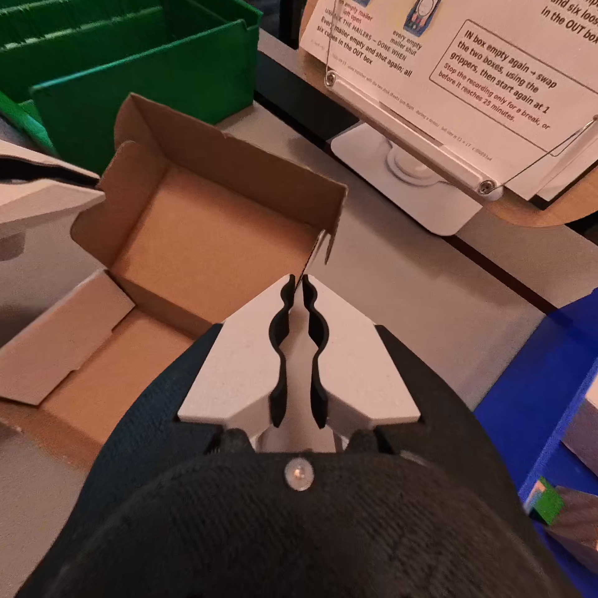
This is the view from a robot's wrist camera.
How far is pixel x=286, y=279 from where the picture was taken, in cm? 12.2 cm
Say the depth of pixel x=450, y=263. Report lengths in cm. 31.6 cm
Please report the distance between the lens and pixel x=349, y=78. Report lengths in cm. 25.9 cm
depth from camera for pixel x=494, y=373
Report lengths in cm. 26.1 cm
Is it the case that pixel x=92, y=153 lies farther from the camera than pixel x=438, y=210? no
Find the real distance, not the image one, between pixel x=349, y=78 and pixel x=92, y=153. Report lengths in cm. 28.2 cm
